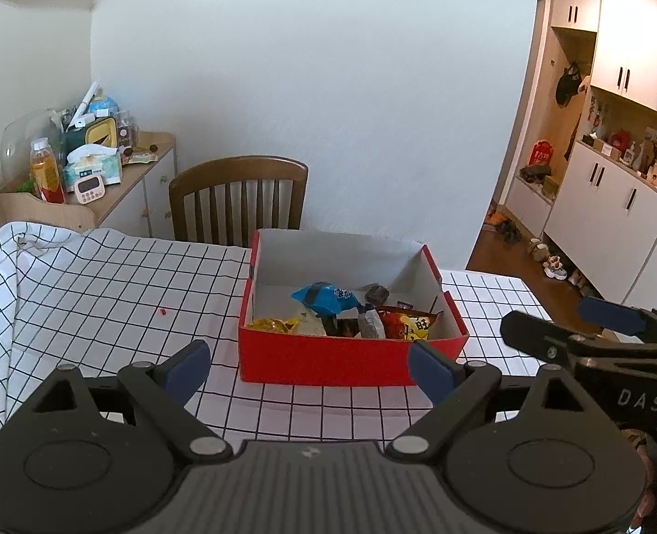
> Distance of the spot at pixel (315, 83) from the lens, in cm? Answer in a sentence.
The spot at pixel (315, 83) is at a depth of 104.2 centimeters.
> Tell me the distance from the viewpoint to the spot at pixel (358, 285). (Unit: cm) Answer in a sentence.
The spot at pixel (358, 285) has a depth from the camera of 59.9 centimeters.
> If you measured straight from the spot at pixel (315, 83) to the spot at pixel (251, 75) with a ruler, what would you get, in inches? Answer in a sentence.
The spot at pixel (251, 75) lies at a distance from the spot at pixel (315, 83) of about 8.5 inches.
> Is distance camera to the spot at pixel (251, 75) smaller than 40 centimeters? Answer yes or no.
No
